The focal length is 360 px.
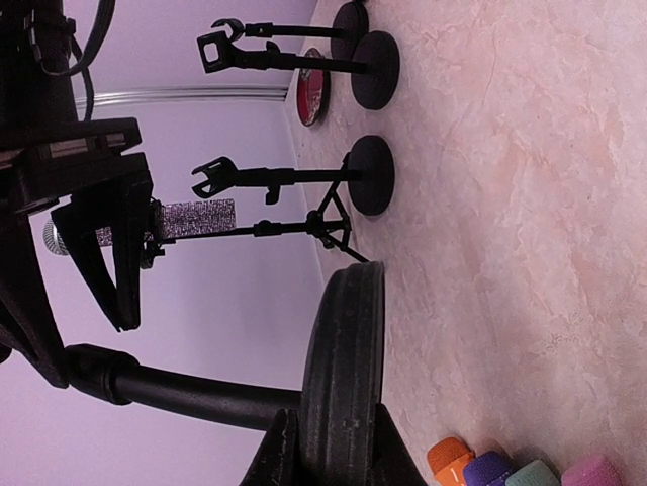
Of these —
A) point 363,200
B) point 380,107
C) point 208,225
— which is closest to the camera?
point 208,225

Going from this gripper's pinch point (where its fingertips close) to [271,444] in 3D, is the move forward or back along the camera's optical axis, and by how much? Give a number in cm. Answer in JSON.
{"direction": "back", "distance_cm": 2.6}

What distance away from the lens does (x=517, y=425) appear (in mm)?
267

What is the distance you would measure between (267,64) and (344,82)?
195mm

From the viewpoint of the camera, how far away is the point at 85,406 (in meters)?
0.52

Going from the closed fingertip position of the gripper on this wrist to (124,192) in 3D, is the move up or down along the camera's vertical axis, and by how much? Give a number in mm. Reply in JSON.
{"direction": "up", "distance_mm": 73}

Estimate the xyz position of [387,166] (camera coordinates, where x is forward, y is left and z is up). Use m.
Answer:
(0.437, -0.079, 0.097)

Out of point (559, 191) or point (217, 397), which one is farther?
point (559, 191)

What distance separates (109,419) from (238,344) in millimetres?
298

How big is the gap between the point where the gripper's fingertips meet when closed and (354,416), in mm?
31

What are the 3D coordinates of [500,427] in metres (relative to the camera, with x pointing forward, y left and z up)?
(0.285, -0.170, -0.177)

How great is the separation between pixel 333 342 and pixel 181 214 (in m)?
0.34

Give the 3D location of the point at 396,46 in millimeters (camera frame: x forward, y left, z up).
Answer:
(397, -91, 248)

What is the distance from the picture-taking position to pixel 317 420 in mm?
68

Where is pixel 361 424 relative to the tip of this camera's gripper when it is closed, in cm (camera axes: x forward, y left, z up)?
(-2.8, -0.6, 1.4)

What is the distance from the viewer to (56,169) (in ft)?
0.34

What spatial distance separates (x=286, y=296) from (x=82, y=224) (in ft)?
1.90

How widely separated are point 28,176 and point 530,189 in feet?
1.02

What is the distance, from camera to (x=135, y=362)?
0.444 ft

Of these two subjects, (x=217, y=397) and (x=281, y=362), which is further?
(x=281, y=362)

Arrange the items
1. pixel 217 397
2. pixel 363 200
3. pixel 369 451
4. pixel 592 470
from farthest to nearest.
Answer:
pixel 363 200, pixel 592 470, pixel 217 397, pixel 369 451

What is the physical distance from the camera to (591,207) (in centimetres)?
19.9

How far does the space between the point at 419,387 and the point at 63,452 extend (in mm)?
654

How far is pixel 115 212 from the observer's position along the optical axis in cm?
14.3

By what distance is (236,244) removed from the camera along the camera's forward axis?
73.1 cm

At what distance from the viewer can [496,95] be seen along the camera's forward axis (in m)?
0.27

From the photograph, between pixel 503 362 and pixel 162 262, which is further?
pixel 162 262
